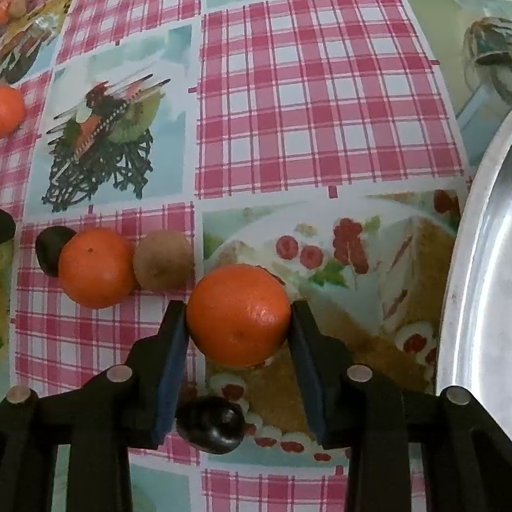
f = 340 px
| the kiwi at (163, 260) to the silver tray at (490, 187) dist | 0.120 meters. |
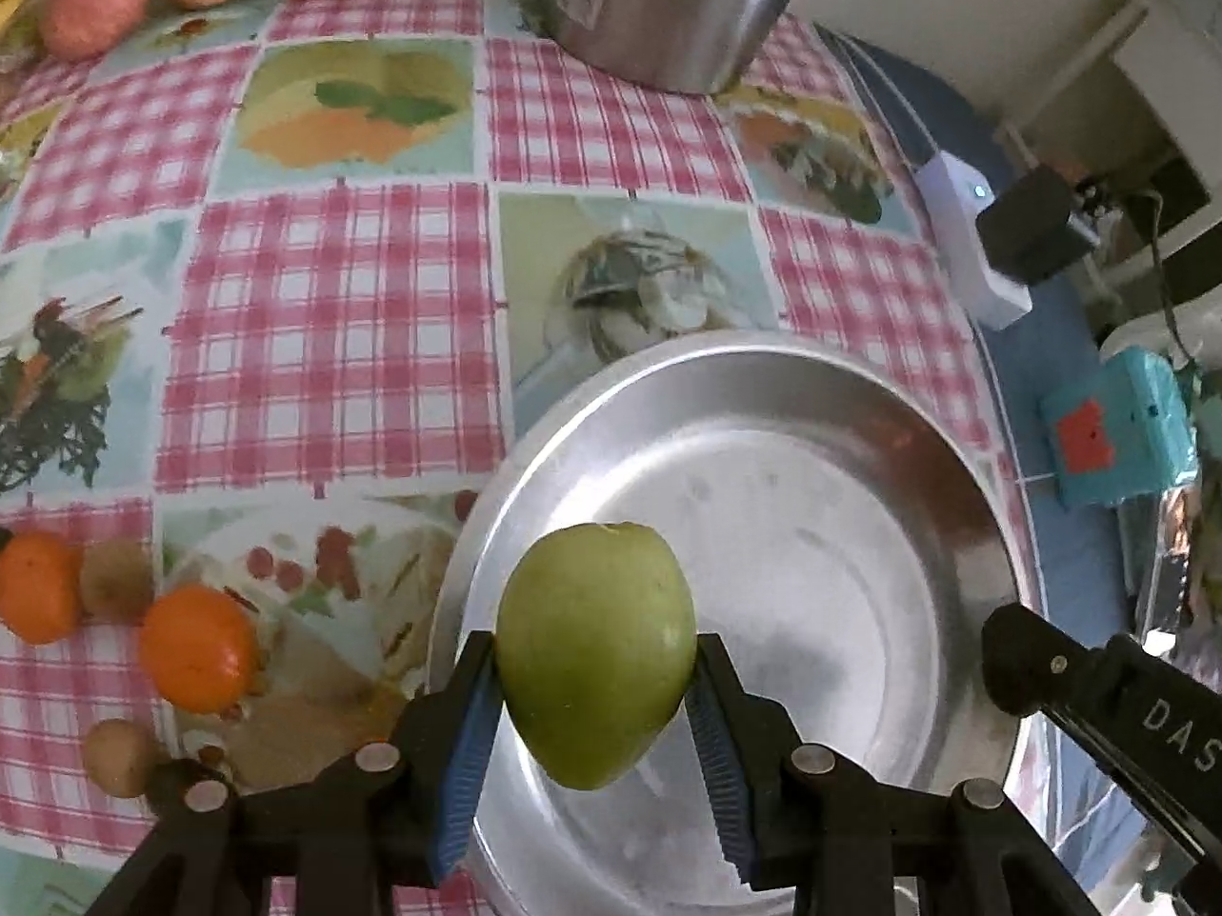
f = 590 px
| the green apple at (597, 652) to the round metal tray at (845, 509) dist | 0.153 meters. |
